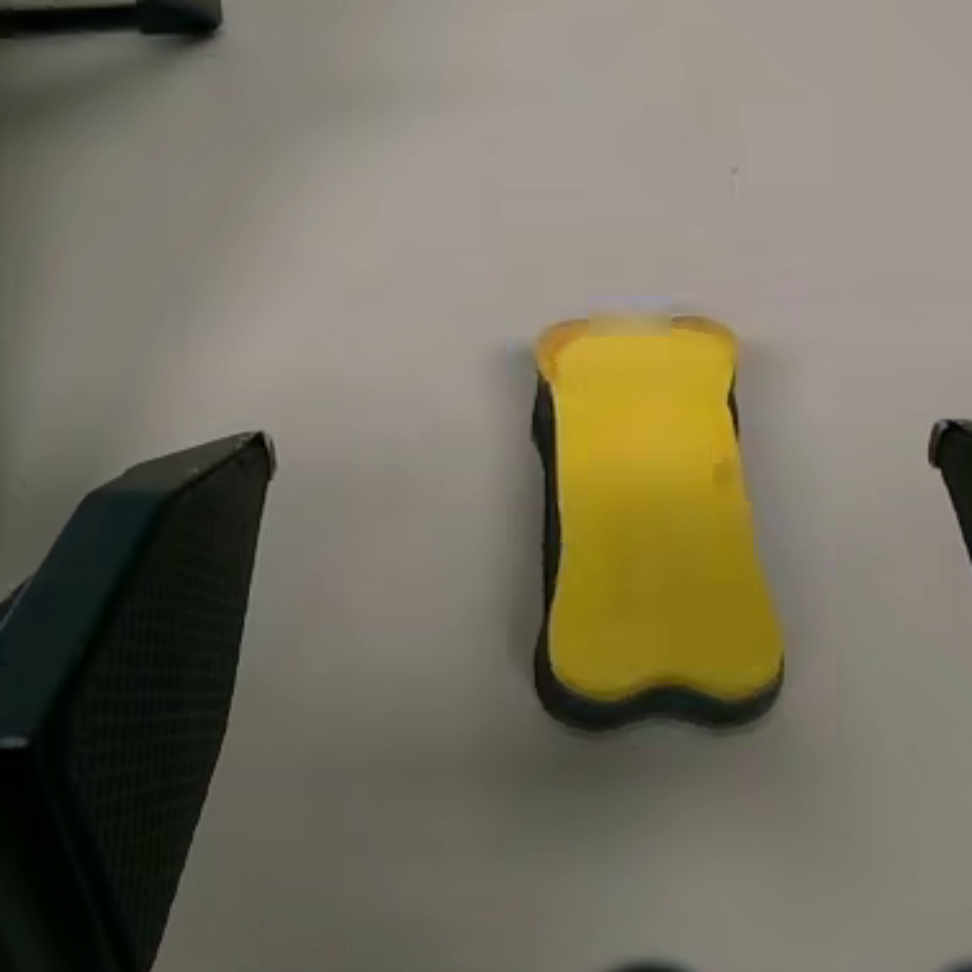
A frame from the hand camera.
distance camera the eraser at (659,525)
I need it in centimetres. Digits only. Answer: 16.3
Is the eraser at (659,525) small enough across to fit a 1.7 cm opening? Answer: No.
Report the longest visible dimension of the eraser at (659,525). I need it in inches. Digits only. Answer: 2.7
